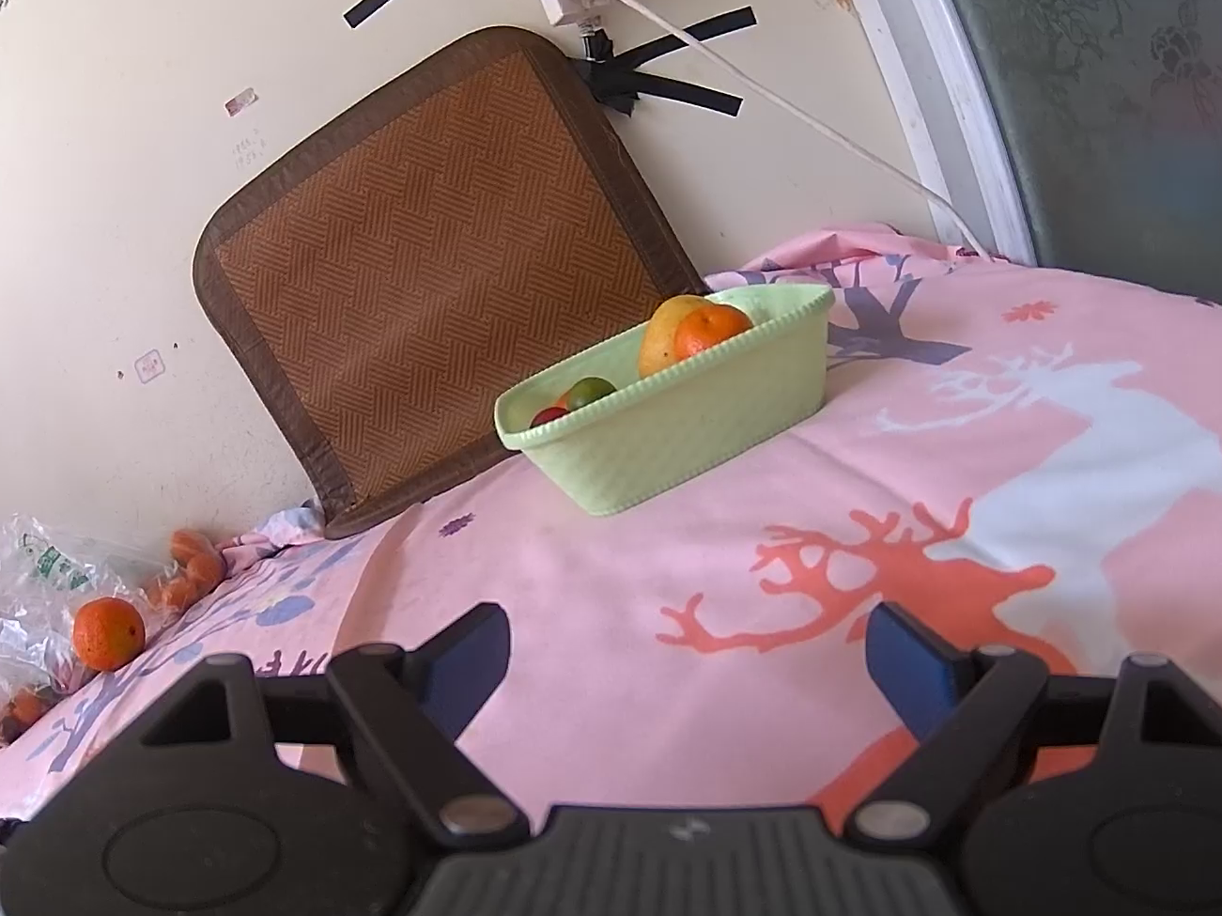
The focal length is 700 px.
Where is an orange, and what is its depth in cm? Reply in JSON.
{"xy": [708, 321], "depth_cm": 34.7}
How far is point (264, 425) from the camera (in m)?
0.576
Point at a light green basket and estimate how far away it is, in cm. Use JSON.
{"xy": [677, 424], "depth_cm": 31.2}
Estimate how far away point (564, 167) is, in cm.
54.7
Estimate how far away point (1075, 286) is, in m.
0.355
